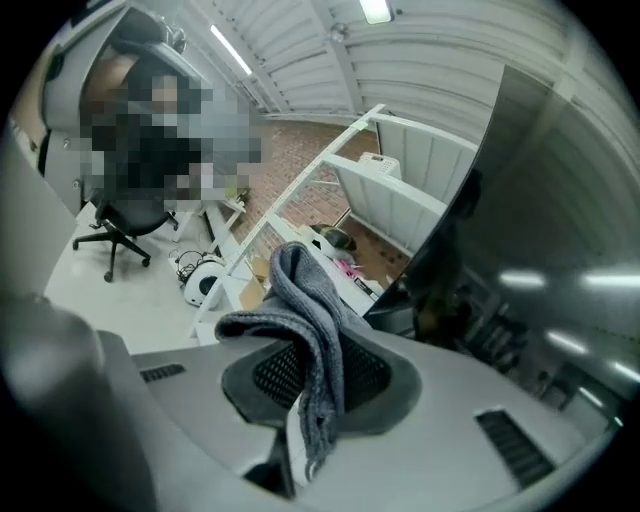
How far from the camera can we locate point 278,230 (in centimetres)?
67.5

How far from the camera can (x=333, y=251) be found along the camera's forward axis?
0.88 metres

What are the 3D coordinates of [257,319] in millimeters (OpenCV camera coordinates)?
(-39, 40, 81)

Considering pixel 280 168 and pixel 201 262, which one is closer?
pixel 201 262

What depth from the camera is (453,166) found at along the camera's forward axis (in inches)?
23.68

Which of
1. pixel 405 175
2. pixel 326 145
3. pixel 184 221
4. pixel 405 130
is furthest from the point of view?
pixel 326 145

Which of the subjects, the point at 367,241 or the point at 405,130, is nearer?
the point at 405,130

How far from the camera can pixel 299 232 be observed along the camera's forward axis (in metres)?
0.79

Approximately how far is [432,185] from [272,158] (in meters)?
2.26

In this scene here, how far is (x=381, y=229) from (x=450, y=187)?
1.789 ft

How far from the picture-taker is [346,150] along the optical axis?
156.9 centimetres

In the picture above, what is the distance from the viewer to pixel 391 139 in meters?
0.79

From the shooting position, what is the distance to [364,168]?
59.2 cm

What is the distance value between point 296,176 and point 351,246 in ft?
4.15

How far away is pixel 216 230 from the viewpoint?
1.95m

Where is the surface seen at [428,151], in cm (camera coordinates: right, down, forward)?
(59.0, -57.0, 65.4)

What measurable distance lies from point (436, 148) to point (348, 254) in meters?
0.83

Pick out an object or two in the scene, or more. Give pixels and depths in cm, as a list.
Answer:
- cloth (304, 320): 8.5 cm
